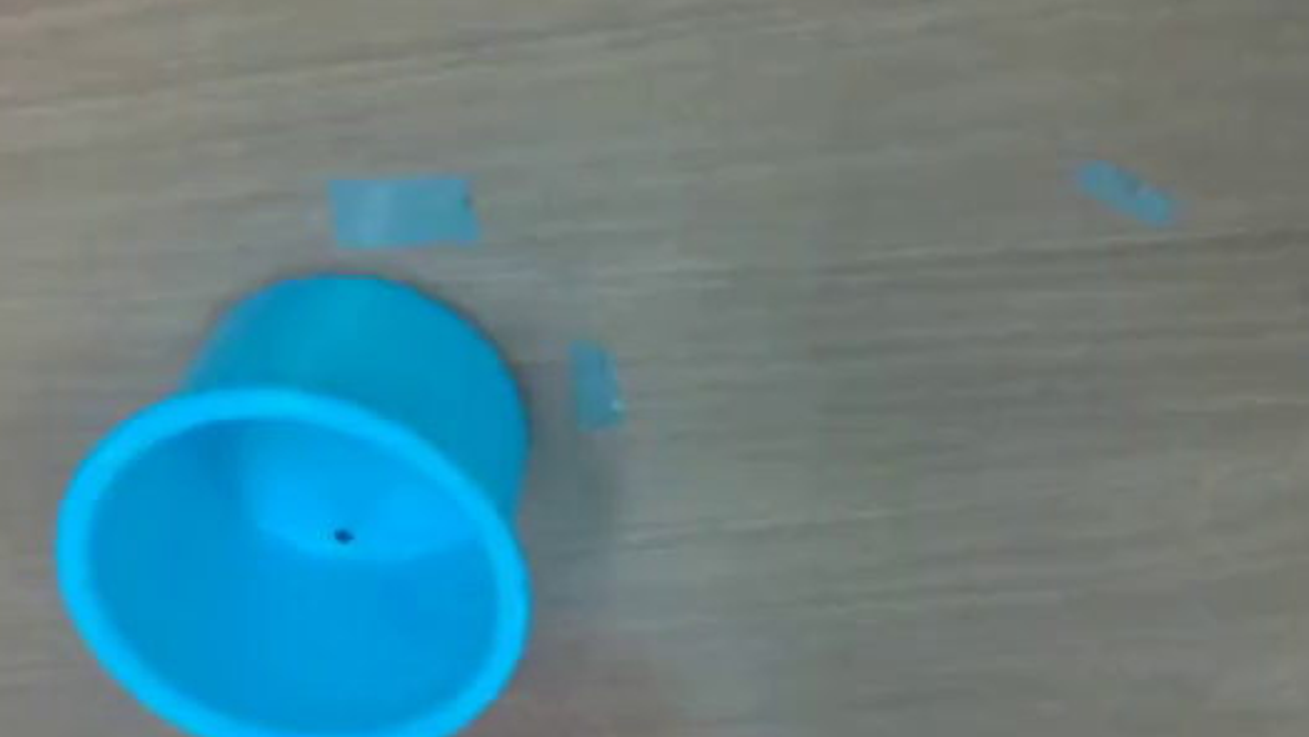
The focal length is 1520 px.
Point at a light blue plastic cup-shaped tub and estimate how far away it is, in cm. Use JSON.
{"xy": [291, 565], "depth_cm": 39.3}
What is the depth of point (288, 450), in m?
0.385
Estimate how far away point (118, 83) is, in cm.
34.1
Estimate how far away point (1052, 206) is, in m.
0.338
